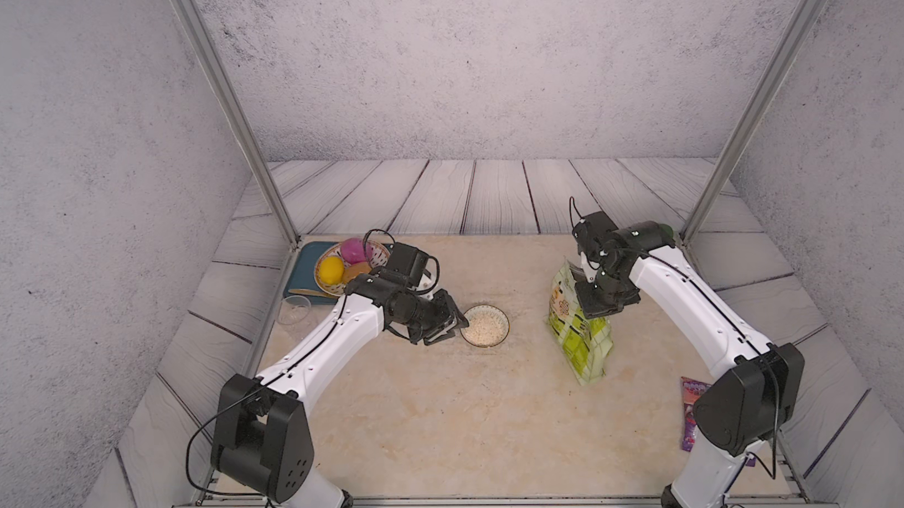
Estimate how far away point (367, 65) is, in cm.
90.5
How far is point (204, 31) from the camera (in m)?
0.834
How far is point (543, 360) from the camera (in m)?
0.981
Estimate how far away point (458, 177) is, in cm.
111.7
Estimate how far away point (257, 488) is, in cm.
44.6
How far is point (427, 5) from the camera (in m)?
0.819
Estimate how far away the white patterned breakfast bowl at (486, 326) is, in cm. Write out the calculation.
Real size ≈ 10.6 cm
Edge pixels: (480, 347), (491, 304)
Size in the image = sqrt((491 - 480)^2 + (347 - 304)^2) = 44 px
Focal length ≈ 420 px
Distance from the camera = focal length * real size / size in the image = 420 * 10.6 / 44 = 101.2 cm
